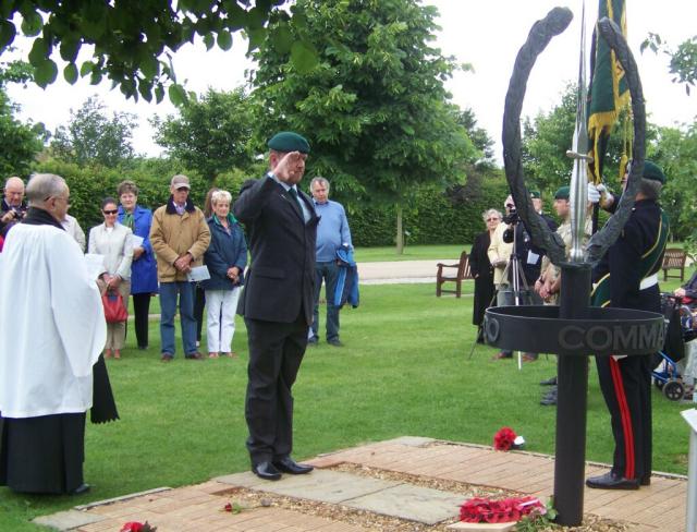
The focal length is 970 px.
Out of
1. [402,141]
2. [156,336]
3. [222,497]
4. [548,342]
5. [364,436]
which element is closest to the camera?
[548,342]

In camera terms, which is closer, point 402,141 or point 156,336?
point 156,336

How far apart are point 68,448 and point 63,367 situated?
0.52 meters

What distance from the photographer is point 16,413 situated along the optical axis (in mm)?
6188

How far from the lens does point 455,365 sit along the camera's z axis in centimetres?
1186

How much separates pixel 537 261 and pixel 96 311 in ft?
22.6

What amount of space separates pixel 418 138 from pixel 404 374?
36.4 ft

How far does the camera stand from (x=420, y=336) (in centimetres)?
1489

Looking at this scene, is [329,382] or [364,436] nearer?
[364,436]

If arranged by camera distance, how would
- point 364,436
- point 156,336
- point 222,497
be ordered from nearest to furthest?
point 222,497, point 364,436, point 156,336

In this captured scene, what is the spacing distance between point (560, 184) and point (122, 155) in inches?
1495

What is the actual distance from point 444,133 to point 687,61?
14314 mm

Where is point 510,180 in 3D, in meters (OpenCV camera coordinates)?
(0.84, -0.45, 5.07)

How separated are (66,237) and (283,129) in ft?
51.3

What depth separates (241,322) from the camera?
674 inches

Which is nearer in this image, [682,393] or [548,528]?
[548,528]

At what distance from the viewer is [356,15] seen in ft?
69.0

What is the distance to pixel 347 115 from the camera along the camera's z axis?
21.0 meters

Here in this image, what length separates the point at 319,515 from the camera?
19.0ft

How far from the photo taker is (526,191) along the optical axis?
5109 millimetres

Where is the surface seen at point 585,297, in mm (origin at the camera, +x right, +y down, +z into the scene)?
(1241, 163, 5090)

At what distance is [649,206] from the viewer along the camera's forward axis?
6.48m

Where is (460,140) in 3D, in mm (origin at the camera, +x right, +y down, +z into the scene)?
(2627, -2960, 22859)
